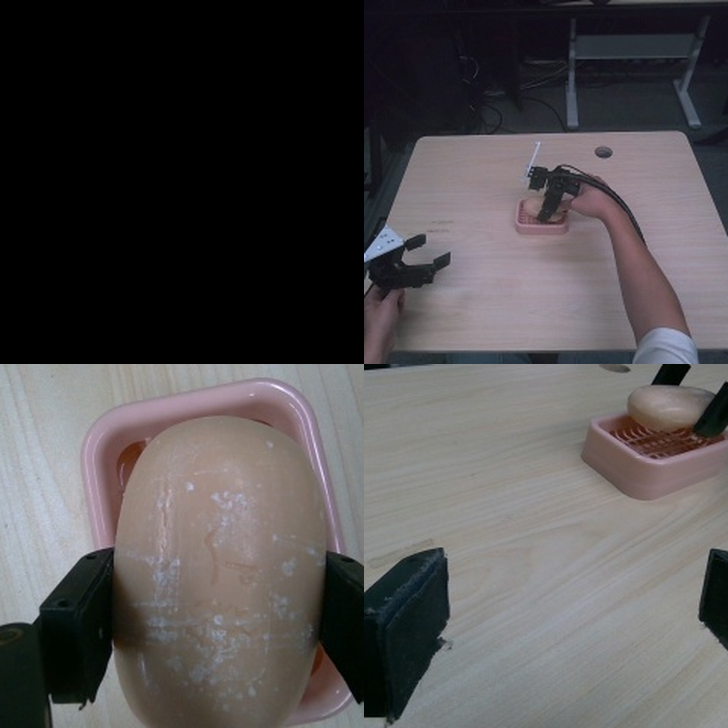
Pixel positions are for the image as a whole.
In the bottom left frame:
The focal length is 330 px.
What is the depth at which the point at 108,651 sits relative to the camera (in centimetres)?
8.3

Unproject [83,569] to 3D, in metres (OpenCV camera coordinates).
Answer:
(-0.024, 0.006, 0.081)

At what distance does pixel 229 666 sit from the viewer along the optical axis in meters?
0.072

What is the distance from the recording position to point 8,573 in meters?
0.147

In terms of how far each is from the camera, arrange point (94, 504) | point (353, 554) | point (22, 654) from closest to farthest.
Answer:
point (22, 654) < point (94, 504) < point (353, 554)

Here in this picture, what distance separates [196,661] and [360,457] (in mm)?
123

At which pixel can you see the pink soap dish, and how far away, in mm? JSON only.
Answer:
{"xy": [104, 455], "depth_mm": 113}

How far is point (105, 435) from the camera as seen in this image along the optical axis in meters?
0.112

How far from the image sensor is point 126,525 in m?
0.078

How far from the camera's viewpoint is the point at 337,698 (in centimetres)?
10.9

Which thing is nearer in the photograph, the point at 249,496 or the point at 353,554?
the point at 249,496

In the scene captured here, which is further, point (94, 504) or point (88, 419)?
point (88, 419)

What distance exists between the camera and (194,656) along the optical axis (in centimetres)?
7.2

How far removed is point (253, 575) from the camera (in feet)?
0.236

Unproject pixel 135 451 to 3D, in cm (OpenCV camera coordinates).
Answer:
(-1.7, -3.4, 11.8)

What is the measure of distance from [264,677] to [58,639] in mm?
45

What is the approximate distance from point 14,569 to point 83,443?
0.233 ft

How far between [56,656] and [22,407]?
12.7 centimetres
